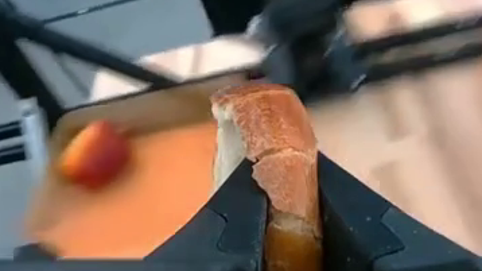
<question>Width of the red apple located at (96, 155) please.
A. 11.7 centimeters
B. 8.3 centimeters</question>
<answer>B</answer>
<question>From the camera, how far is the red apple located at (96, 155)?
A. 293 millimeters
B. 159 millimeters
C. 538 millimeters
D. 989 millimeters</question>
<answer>C</answer>
